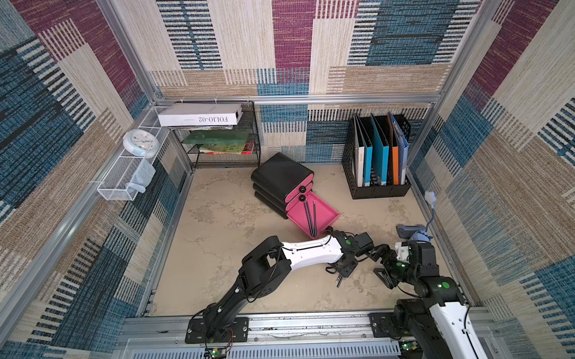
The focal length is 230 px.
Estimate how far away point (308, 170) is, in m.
0.968
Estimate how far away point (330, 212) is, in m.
1.016
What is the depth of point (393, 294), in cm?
82.3
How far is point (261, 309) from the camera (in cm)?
79.1
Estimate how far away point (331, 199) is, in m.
1.076
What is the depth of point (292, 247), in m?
0.544
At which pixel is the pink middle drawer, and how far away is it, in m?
(294, 200), 0.949 m
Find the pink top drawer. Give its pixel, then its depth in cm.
(302, 185), 92.4 cm
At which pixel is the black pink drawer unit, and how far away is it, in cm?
(287, 192), 88.4 cm
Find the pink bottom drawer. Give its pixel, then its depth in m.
(325, 214), 1.019 m
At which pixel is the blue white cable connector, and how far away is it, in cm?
(430, 197), 79.9 cm
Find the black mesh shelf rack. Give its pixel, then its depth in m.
(237, 145), 1.043 m
